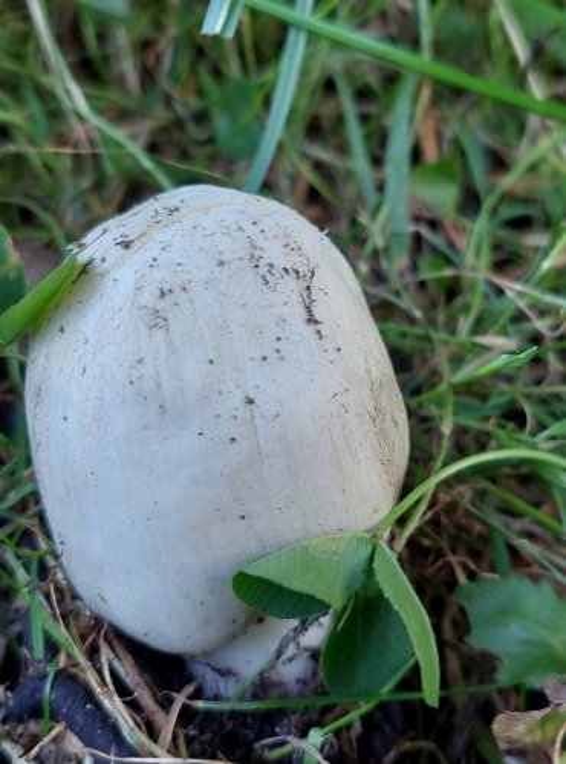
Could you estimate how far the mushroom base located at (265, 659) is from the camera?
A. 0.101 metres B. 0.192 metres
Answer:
B.
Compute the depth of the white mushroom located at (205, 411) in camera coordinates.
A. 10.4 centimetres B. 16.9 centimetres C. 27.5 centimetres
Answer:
B.
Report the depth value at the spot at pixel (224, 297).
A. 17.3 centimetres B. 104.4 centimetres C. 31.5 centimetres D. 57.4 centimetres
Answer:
A.
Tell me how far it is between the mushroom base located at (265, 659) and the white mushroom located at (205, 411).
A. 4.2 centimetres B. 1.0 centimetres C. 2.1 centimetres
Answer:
A.
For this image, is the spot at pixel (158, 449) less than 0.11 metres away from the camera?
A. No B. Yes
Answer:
A.
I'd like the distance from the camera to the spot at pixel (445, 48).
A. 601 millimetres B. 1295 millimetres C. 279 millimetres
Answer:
C.
